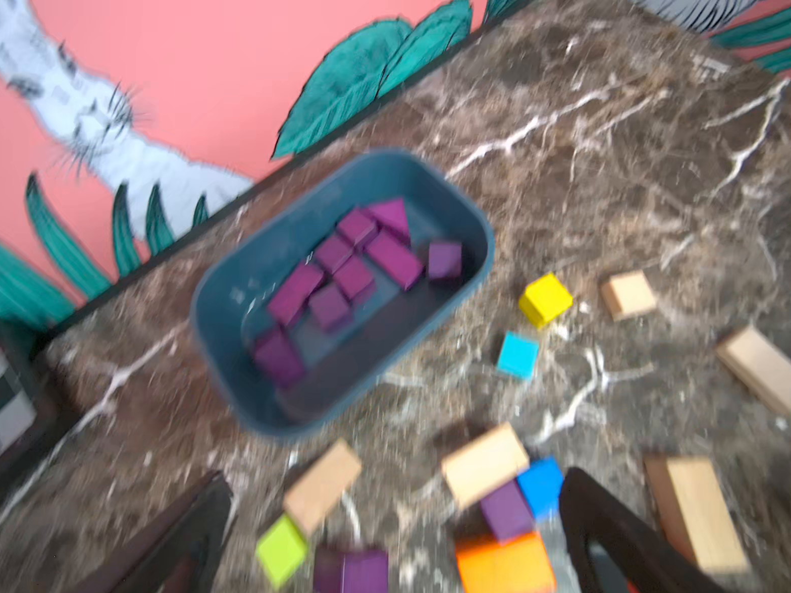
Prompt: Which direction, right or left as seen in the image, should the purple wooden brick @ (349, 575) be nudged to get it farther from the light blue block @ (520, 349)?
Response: left

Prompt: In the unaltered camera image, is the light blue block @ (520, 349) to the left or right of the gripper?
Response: right

